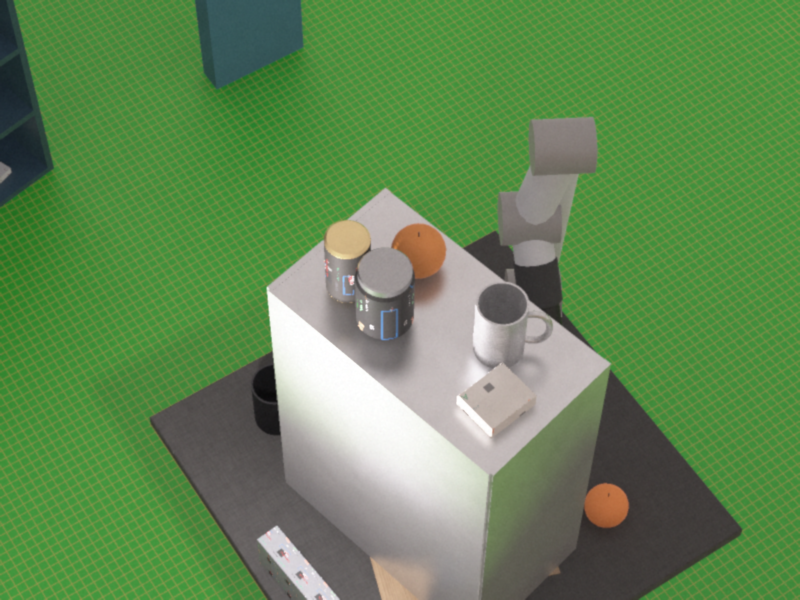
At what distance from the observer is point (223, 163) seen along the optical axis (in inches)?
185.82

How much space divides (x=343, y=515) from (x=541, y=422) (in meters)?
0.615

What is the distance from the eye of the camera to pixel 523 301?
8.731ft

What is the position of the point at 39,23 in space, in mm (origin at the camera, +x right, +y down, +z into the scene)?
(-931, -714, 4962)

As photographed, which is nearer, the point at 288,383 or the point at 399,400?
the point at 399,400

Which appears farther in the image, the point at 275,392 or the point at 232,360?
the point at 232,360

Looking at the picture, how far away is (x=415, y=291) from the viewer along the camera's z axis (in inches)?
109.65

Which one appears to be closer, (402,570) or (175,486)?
(402,570)

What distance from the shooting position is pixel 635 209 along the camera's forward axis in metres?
4.652

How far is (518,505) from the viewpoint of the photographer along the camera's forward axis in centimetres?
280.4

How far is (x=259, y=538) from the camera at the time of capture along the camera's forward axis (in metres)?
3.133

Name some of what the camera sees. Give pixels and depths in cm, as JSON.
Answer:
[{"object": "mug", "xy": [504, 324], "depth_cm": 262.1}, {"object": "box", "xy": [496, 400], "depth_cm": 265.6}]

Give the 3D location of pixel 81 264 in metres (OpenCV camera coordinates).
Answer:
(-0.755, -0.084, 4.555)

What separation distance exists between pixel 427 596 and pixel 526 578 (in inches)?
6.52

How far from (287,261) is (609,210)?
789 mm

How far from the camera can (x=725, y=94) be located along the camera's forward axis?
484.7cm

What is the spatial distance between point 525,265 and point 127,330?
5.426 ft

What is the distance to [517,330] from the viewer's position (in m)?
2.640
